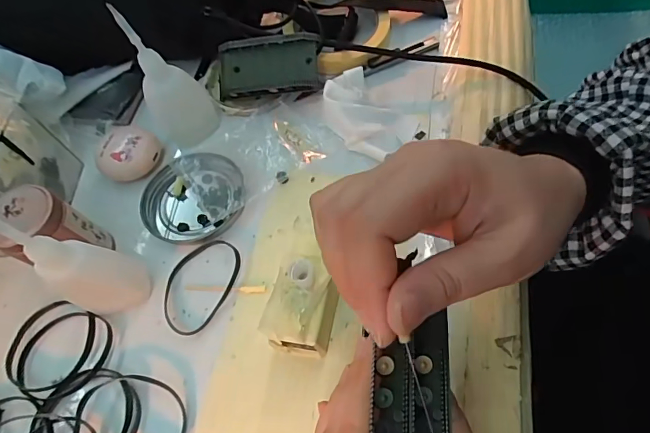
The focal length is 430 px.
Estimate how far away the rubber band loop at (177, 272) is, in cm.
30.5
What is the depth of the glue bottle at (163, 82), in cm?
32.1
